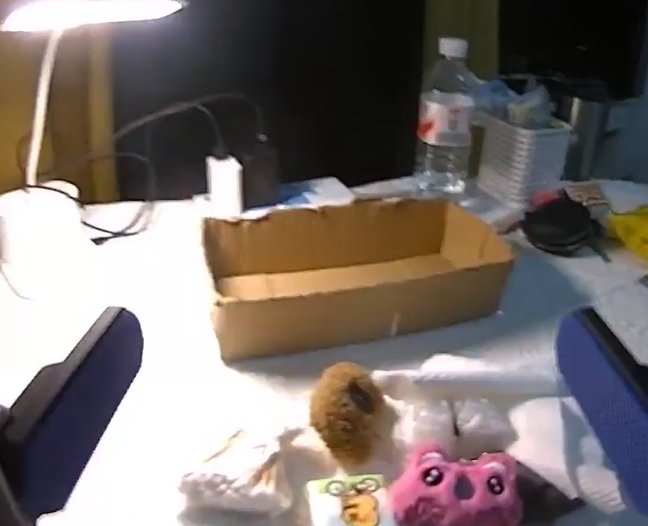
greater camera distance (the spot at pixel <290, 350>, the spot at pixel <241, 255>): The spot at pixel <241, 255>.
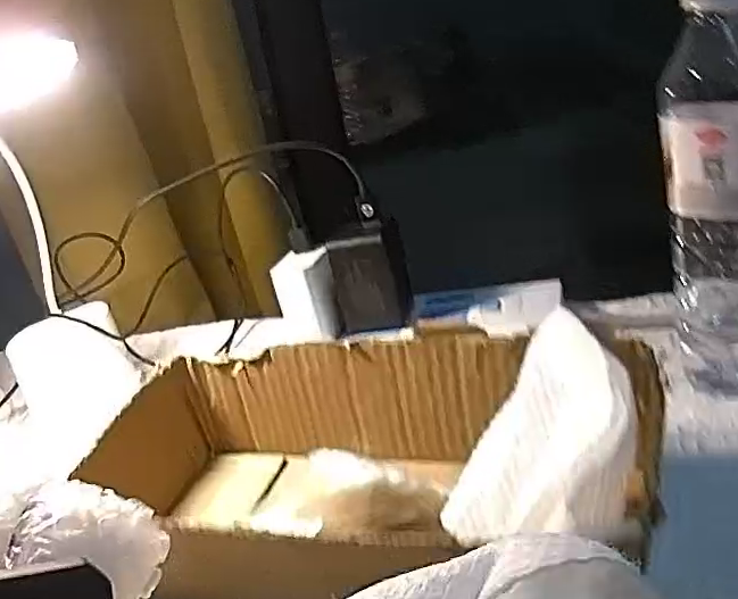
greater camera distance (the spot at pixel <156, 430>, the spot at pixel <142, 300>): The spot at pixel <142, 300>.
